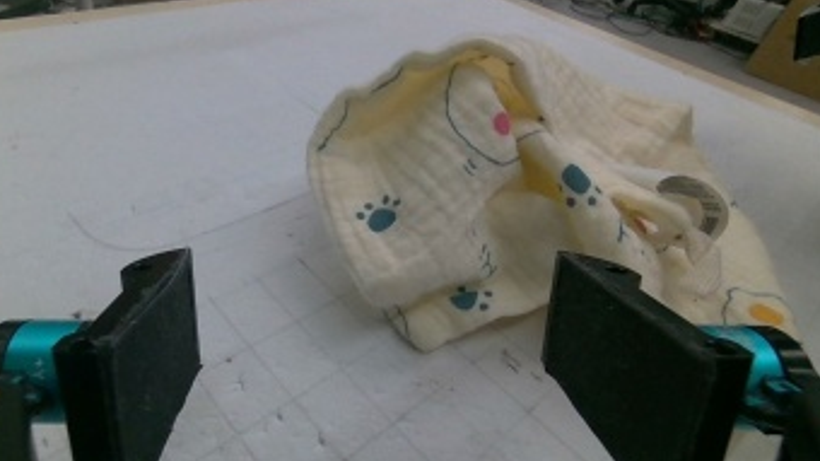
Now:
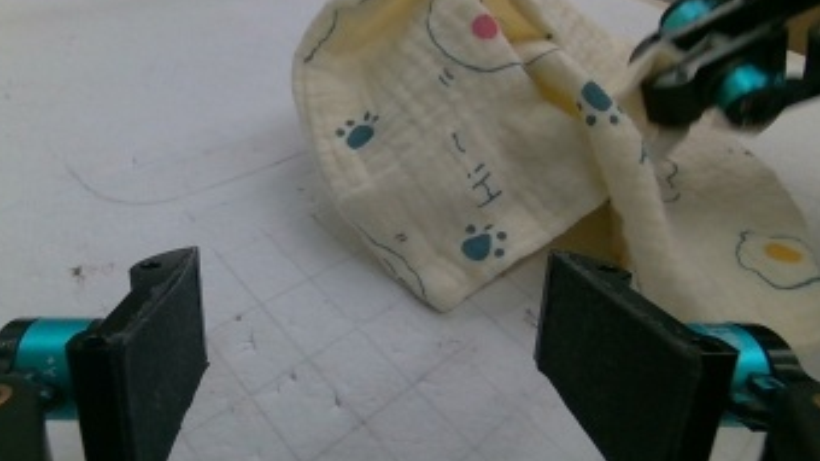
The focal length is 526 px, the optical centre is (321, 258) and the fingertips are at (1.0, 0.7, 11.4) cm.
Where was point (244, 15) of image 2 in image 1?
[243, 68]
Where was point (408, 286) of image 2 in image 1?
[393, 324]
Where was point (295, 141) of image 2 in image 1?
[286, 190]
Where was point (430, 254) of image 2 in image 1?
[418, 299]
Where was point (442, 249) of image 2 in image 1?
[431, 296]
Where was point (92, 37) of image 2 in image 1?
[96, 89]
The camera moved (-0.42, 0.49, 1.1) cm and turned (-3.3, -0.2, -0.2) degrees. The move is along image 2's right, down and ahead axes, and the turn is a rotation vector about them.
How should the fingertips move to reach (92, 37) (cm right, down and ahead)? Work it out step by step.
In image 1: (96, 89)
Lens distortion: small, but there's too little parallax to triangulate reliably
Estimated depth ~ 27.1 cm
Right of the camera ~ -11.9 cm
Down from the camera ~ -11.5 cm
Offset = (right, down, depth) - fingertips = (-11.9, -11.5, 27.1) - (1.0, 0.7, 11.4) = (-12.9, -12.2, 15.7) cm
If I closed now, would that point be between the fingertips? no
